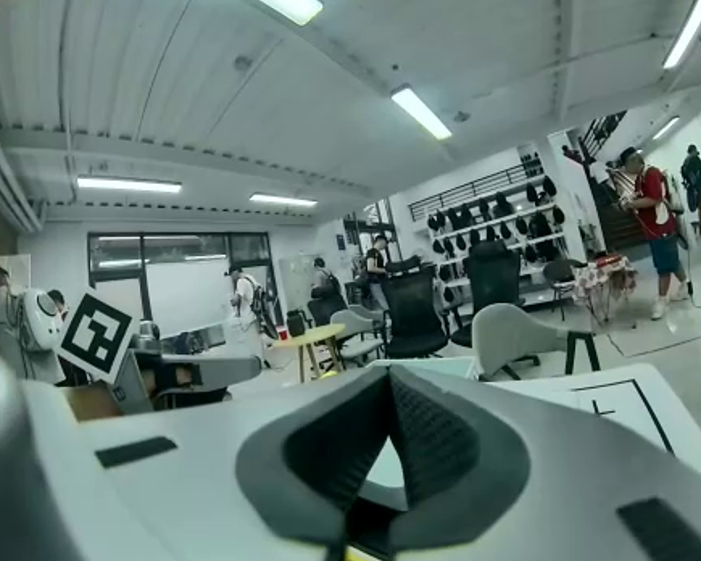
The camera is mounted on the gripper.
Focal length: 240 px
the point at x=419, y=279 vs the point at x=443, y=257 farther	The point at x=443, y=257.
distance from camera to the point at x=289, y=123	2.26 metres.
the point at x=221, y=379 depth (from camera)	0.22 metres.
farther item, the point at x=530, y=347 vs the point at x=324, y=141	The point at x=324, y=141.
